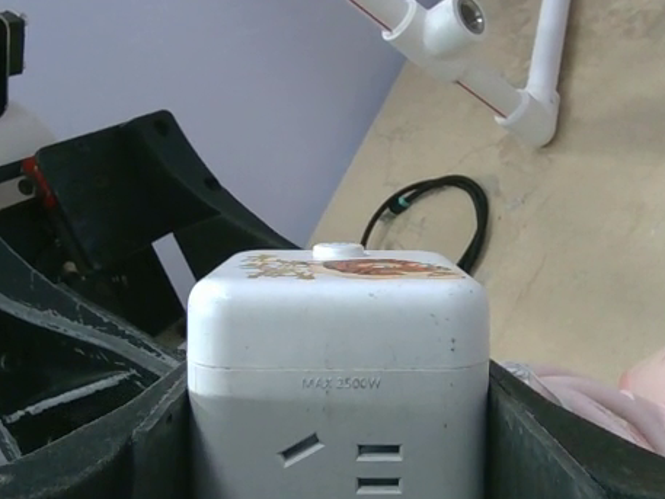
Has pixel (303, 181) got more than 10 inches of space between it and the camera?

Yes

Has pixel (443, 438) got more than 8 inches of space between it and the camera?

No

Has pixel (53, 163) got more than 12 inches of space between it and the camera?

No

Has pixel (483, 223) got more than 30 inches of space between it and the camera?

No

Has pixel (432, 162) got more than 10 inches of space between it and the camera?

Yes

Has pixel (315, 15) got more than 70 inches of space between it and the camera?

No

